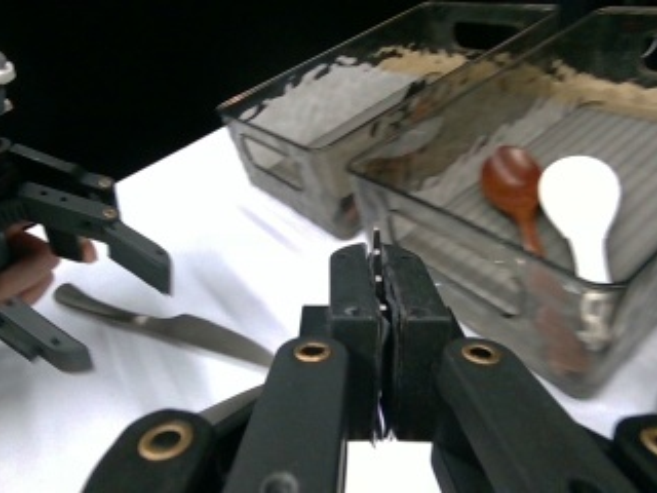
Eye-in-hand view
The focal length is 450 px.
Question: Along the viewing direction, how far away is the table knife at pixel <169, 327>?
Answer: 11.9 in

Question: Along the viewing direction, how far away is point <493, 136>?
Answer: 12.9 in

Question: Along the viewing direction, how far away is point <187, 116>?
Answer: 29.9 in

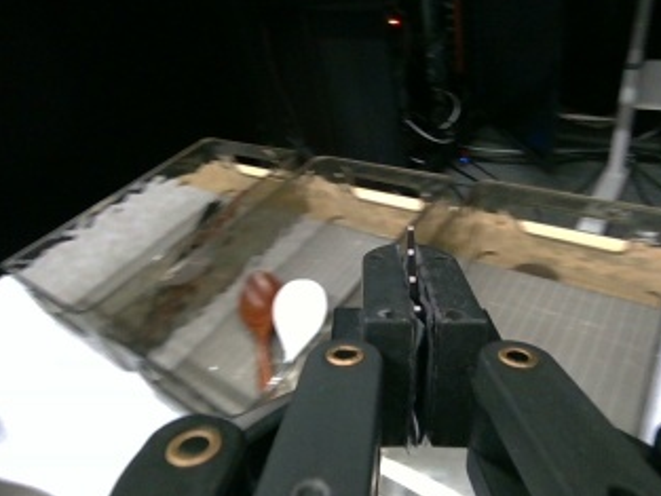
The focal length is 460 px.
Question: Along the viewing direction, how far away is the brown spoon at pixel <260, 300>?
Answer: 15.9 in

Question: Along the viewing direction, how far away is the white spoon at pixel <296, 309>?
Answer: 15.2 in

Question: Along the viewing direction, how far away is point <51, 368>?
Answer: 17.0 in

